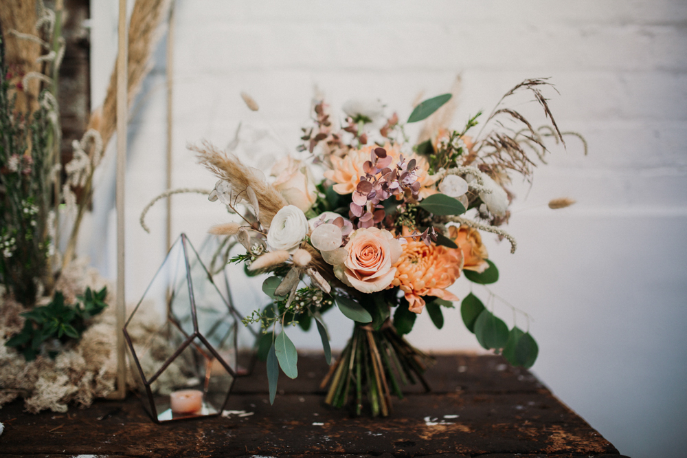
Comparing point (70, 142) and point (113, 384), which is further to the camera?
point (70, 142)

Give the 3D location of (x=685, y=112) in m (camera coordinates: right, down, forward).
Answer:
(0.91, -0.31, 0.97)

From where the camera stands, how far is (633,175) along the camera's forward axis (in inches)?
38.3

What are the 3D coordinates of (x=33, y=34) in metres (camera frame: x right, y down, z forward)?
(-0.66, -0.41, 0.78)

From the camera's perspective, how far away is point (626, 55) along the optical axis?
0.96m

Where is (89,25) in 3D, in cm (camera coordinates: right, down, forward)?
(-65, -52, 93)

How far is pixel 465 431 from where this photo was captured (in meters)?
0.63

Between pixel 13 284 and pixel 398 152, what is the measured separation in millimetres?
836

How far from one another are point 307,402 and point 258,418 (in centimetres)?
10

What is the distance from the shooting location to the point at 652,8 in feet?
3.12

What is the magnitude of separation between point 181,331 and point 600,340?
105cm

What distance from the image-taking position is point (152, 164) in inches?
38.1

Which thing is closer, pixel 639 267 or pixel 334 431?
pixel 334 431

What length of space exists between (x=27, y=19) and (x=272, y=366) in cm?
88

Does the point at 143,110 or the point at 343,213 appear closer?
the point at 343,213

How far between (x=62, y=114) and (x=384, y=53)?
2.81 ft

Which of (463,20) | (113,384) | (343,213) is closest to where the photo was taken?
(343,213)

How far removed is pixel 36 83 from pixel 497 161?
3.14ft

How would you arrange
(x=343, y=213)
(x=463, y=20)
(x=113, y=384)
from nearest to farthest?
(x=343, y=213), (x=113, y=384), (x=463, y=20)

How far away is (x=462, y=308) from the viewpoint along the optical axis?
2.23 ft

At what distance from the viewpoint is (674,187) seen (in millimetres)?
970

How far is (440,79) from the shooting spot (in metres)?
0.96

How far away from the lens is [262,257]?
42cm
